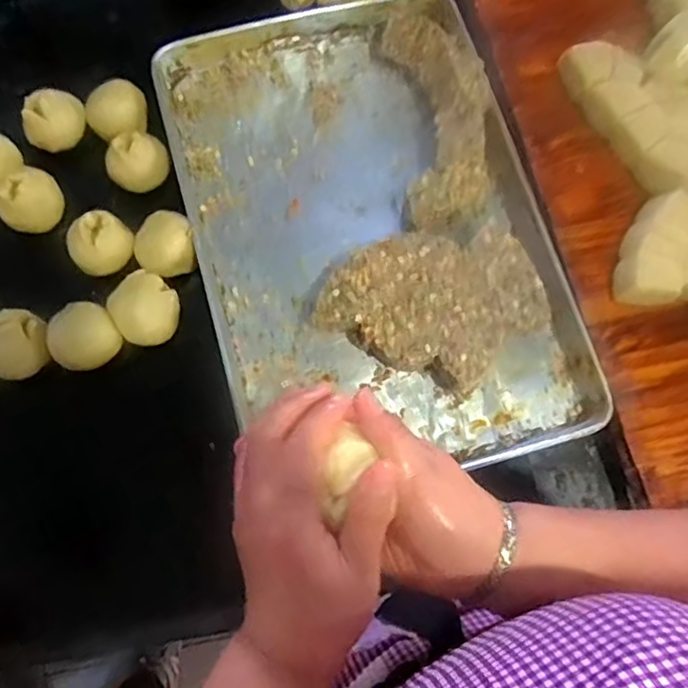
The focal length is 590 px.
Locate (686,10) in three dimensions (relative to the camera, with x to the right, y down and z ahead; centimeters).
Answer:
(44.4, -43.2, 80.7)

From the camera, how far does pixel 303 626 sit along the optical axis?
28.9 centimetres

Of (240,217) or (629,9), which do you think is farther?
(629,9)

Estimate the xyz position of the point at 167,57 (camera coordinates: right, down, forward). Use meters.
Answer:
(-0.227, -0.366, 0.761)

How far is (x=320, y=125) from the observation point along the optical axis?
0.80 m

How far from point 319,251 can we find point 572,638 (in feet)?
1.78

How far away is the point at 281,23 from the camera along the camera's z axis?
0.80 m

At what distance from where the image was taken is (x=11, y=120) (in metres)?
0.78

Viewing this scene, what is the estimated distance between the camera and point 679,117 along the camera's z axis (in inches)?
28.88

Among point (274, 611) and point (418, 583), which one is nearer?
point (274, 611)

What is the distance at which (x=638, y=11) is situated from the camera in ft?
2.72

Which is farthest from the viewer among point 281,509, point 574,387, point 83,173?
point 83,173

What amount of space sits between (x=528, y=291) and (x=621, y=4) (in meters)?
0.46

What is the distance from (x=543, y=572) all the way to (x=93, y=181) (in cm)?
72.1

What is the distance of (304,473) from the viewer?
0.30 m

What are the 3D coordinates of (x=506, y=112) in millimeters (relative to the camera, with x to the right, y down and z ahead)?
(206, -294, 775)

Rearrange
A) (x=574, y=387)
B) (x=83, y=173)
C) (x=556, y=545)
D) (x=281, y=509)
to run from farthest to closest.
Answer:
1. (x=83, y=173)
2. (x=574, y=387)
3. (x=556, y=545)
4. (x=281, y=509)

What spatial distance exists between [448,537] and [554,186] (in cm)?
58.2

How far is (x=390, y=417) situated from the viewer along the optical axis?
0.33 meters

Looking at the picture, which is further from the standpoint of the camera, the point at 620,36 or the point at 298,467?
the point at 620,36

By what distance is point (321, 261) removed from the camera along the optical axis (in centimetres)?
73.3

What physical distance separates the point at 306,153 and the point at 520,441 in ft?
1.47

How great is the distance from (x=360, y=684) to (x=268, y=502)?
166 mm
